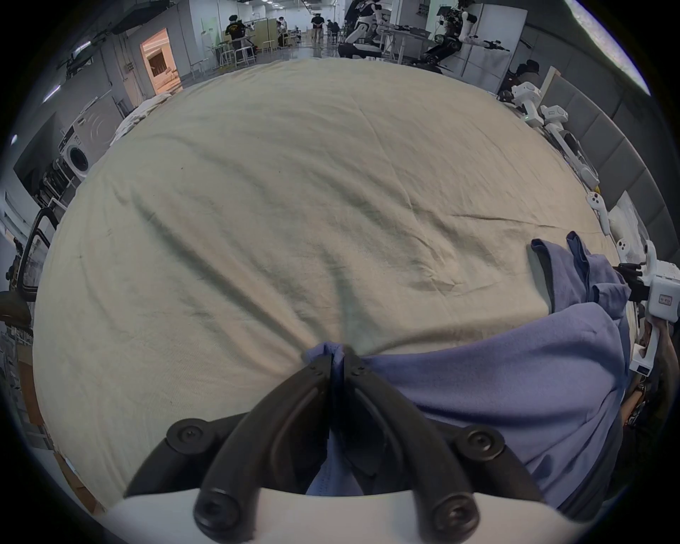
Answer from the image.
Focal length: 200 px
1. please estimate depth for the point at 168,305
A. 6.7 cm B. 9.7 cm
B.
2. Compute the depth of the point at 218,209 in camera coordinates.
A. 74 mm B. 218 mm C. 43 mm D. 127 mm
D.
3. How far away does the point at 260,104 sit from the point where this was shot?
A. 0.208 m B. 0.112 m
A.
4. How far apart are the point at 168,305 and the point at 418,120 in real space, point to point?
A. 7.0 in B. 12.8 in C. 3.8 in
B.
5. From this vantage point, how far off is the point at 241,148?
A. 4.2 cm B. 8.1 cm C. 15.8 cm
C.
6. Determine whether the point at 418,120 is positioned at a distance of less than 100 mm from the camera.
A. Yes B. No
B.
